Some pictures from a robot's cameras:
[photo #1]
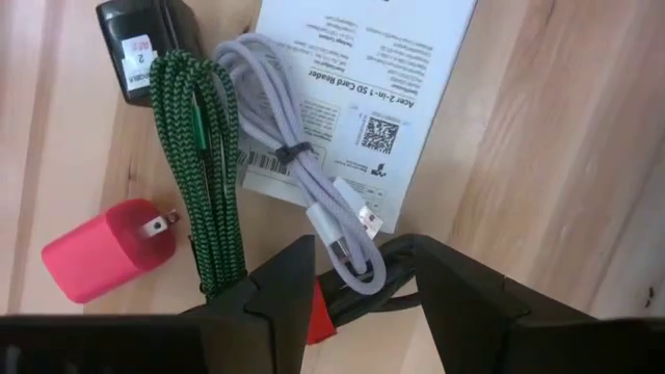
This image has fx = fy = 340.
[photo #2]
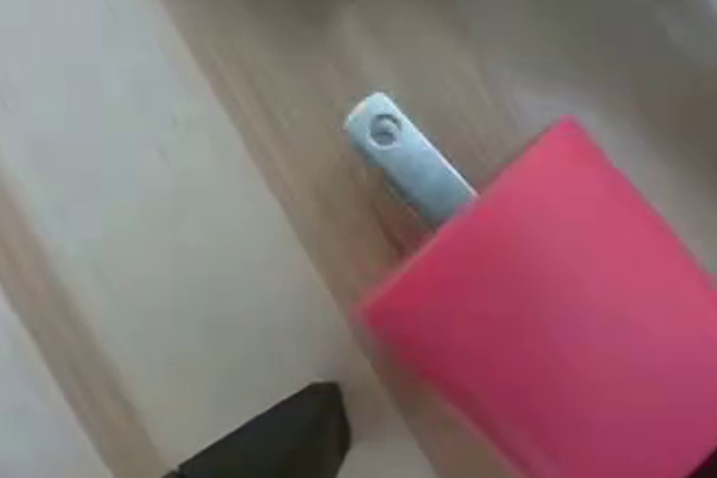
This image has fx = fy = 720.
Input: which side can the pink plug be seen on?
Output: right
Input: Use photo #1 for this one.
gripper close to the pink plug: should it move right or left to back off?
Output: right
